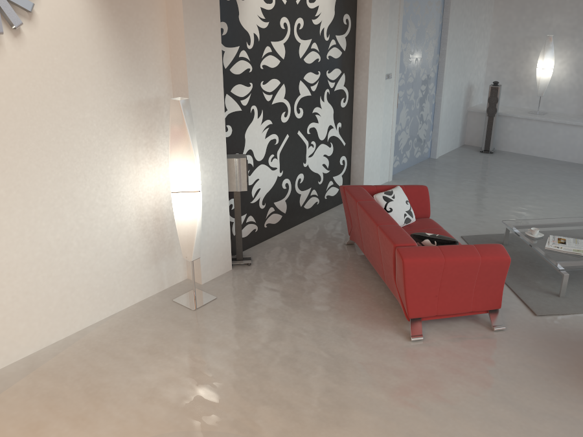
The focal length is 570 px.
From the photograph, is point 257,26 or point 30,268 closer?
point 30,268

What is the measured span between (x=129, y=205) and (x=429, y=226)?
2.85 metres

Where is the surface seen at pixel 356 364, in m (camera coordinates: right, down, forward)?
(0.48, 1.08, 4.24)

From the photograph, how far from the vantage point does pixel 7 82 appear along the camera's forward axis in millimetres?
3785

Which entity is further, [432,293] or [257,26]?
[257,26]

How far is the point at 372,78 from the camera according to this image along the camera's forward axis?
6893 millimetres

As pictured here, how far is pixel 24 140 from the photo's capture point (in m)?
3.96

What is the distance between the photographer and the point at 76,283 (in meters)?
4.55

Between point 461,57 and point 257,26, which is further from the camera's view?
point 461,57

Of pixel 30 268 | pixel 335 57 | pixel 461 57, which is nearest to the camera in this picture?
pixel 30 268

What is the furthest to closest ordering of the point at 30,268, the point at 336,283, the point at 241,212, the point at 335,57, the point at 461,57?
1. the point at 461,57
2. the point at 335,57
3. the point at 241,212
4. the point at 336,283
5. the point at 30,268

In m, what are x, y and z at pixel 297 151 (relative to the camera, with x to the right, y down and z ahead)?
(0.06, -0.75, 6.39)

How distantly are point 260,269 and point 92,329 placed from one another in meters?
1.69

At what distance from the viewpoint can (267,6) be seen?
5489mm

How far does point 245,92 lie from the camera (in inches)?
218

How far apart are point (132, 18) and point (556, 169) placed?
6.89m

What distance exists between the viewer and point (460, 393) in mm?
3923

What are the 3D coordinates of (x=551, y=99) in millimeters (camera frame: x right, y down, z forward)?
(4390, -2012, 9622)

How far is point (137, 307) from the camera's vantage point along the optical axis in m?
5.01

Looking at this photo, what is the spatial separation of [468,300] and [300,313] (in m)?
1.38

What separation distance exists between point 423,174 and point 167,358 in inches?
213

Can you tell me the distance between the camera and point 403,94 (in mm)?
8182

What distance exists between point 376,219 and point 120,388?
7.94 feet
